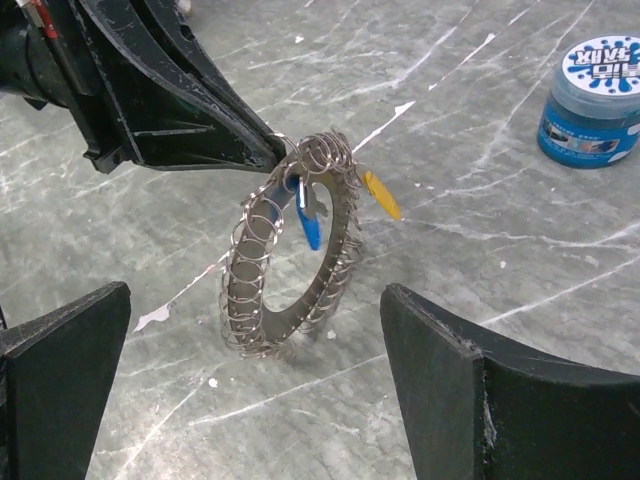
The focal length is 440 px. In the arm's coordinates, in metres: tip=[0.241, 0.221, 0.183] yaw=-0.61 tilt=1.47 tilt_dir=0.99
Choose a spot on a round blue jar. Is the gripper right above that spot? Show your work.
Round blue jar: at (612, 74)
Going straight down, the gripper lands at: (339, 406)
Gap right in the picture ≈ 0.207 m
Gap up in the picture ≈ 0.177 m
Picture right, in the arm's axes = (cos(yaw), sin(yaw)) = (cos(-0.61), sin(-0.61)) = (0.820, -0.573)
Picture up, in the arm's axes = (-sin(yaw), cos(yaw)) = (0.573, 0.820)
Move = gap right × picture right + gap up × picture up = 0.207 × (0.820, -0.573) + 0.177 × (0.573, 0.820) = (0.271, 0.027) m
Goal = tip + move = (0.241, 0.221) + (0.271, 0.027) = (0.512, 0.248) m
Distance to move = √(0.271² + 0.027²) = 0.272 m
Lined up (within 0.02 m)? 0.272 ≥ 0.02, so no
